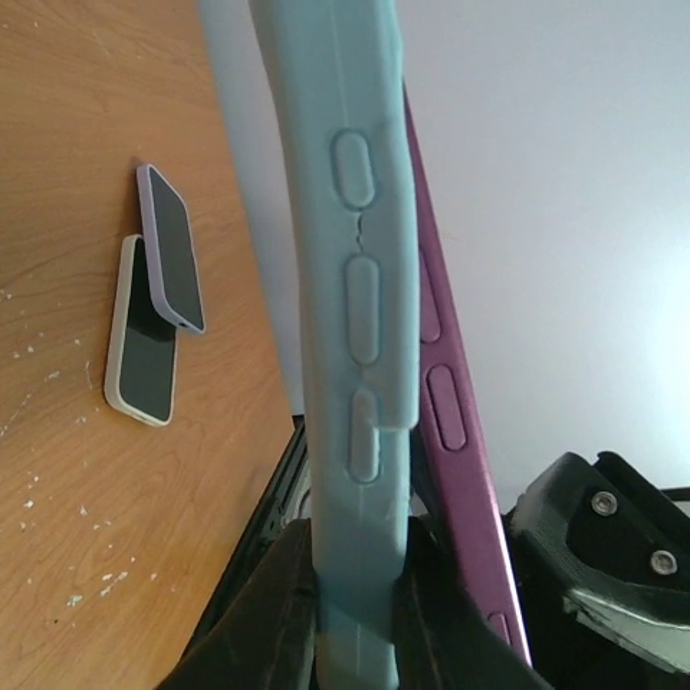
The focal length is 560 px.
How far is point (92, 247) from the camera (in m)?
0.42
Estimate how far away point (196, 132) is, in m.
0.65
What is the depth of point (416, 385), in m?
0.07
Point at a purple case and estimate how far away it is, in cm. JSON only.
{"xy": [450, 423], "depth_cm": 8.0}
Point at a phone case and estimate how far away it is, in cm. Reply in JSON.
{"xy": [331, 51], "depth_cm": 5.2}
